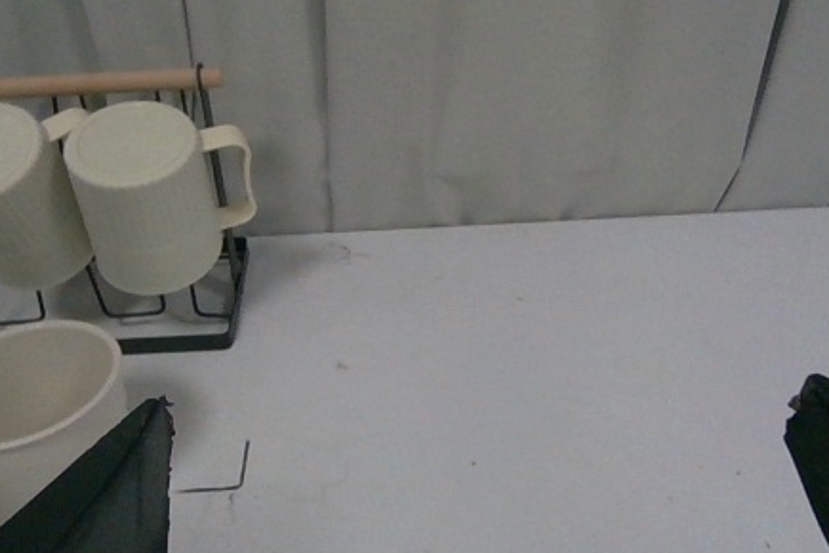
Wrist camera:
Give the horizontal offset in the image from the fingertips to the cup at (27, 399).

Left by 0.209m

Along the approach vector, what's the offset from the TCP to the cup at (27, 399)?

Around 0.239m

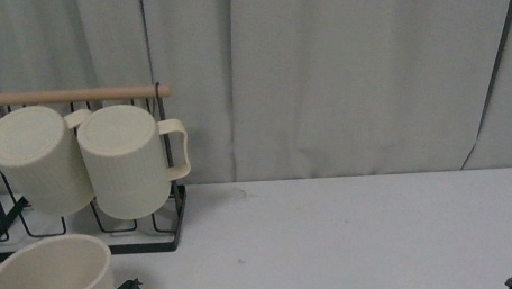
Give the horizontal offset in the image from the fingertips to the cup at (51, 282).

Left by 0.213m

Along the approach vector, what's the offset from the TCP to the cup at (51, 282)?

Around 0.236m

